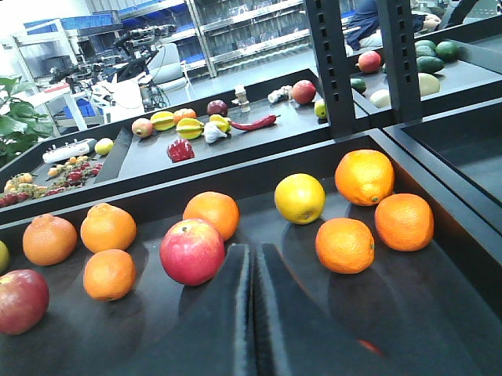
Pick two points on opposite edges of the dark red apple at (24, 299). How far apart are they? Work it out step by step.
True span: about 9.2 cm
Endpoints: (24, 269), (24, 331)
Span in the image = 331 - 269 = 62 px
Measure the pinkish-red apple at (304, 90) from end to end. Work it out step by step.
True span: about 7.5 cm
Endpoints: (295, 100), (312, 83)
Span in the image = sqrt((312 - 295)^2 + (100 - 83)^2) = 24 px
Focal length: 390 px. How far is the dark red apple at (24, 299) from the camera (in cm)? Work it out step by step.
Distance = focal length * true span / span in the image = 390 * 9.2 / 62 = 57.9 cm
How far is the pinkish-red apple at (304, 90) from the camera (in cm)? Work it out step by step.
Distance = focal length * true span / span in the image = 390 * 7.5 / 24 = 121.9 cm
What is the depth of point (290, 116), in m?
1.244
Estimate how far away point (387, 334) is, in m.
0.418
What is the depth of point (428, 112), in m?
0.825
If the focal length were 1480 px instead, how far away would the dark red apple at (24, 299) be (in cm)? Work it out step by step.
Distance = focal length * true span / span in the image = 1480 * 9.2 / 62 = 219.6 cm
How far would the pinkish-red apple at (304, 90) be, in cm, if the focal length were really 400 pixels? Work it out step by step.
Distance = focal length * true span / span in the image = 400 * 7.5 / 24 = 125.0 cm
